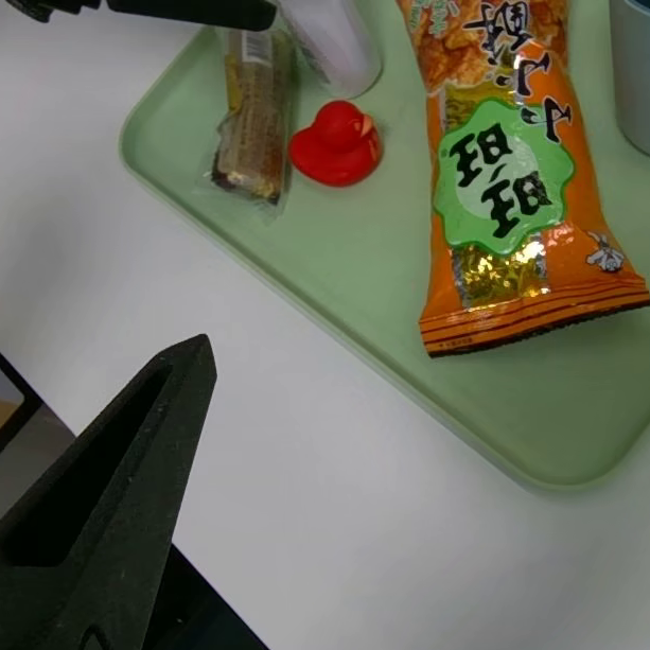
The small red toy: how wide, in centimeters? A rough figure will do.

5 centimeters

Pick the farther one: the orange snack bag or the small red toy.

The small red toy

